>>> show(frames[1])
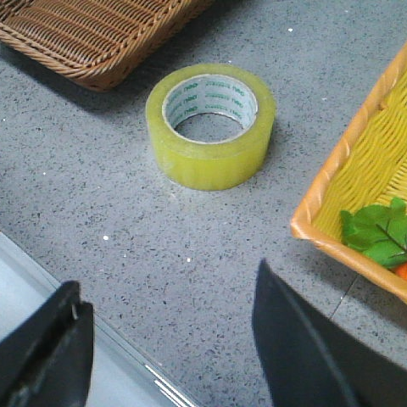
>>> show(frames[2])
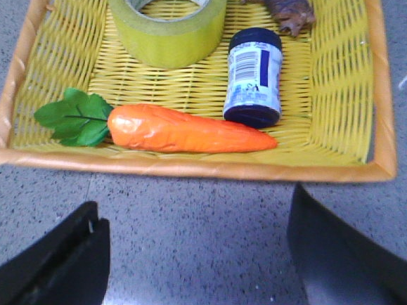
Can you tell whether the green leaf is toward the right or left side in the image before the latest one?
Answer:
Right
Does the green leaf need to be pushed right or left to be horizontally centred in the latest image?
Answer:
Right
